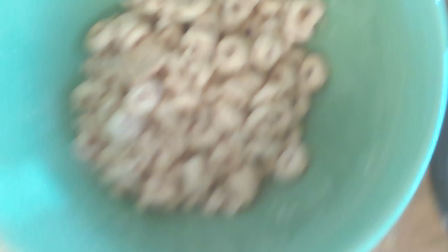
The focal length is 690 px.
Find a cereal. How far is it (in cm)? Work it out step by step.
Pixel: (191, 102)
Endpoints: (84, 65), (310, 96)
Apparent size = sqrt((310 - 84)^2 + (96 - 65)^2) = 228 px
Real size: about 9.0 cm
Depth = focal length * real size / apparent size = 690 * 9.0 / 228 = 27.2 cm
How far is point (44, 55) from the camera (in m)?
0.26
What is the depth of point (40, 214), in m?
0.23
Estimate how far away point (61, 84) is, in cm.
26.8
